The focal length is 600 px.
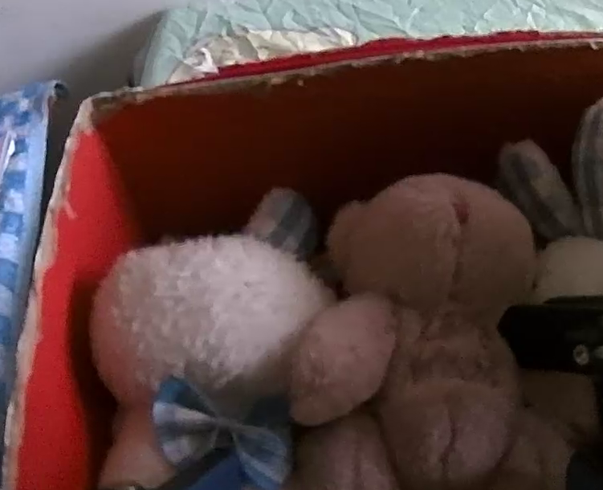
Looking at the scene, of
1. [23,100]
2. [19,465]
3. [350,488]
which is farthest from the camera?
[23,100]

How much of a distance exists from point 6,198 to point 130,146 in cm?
24.3

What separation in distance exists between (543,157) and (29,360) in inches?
7.51

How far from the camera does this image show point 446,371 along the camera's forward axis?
149mm

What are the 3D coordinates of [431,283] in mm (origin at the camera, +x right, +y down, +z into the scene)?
(35, 10, 159)

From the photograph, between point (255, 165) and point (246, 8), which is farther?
point (246, 8)

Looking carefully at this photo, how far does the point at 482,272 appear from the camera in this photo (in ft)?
0.524

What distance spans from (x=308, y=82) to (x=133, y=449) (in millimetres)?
133

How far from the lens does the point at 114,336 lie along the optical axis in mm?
158

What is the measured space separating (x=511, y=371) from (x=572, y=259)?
5.0 cm

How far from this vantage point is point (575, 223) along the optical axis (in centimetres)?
19.9

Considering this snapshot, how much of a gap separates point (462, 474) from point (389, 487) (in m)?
0.020

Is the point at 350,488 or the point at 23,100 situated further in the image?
the point at 23,100

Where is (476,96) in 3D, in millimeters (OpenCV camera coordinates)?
(64, -57, 214)

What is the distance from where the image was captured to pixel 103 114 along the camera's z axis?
8.10 inches

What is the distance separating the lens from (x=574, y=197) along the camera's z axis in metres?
0.212

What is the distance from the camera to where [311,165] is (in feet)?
0.765

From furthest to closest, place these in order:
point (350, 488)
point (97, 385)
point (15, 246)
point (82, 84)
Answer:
point (82, 84)
point (15, 246)
point (97, 385)
point (350, 488)

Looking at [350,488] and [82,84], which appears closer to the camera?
[350,488]

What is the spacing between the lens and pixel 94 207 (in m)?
0.198

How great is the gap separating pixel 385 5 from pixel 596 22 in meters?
0.187

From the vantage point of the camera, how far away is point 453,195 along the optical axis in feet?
0.547

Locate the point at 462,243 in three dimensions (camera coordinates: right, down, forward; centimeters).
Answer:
(4.4, -0.1, 16.0)
